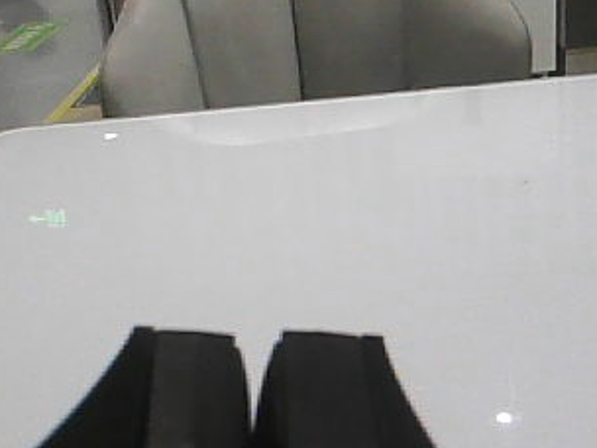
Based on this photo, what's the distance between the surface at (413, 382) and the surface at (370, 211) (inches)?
That's roughly 8.3 inches.

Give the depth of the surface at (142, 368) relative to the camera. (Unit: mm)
Approximately 105 millimetres.

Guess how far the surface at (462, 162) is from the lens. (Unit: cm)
It's roughly 72.5 centimetres from the lens.

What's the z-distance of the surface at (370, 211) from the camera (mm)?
Close to 659 millimetres.

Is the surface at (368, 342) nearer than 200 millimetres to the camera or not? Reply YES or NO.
YES

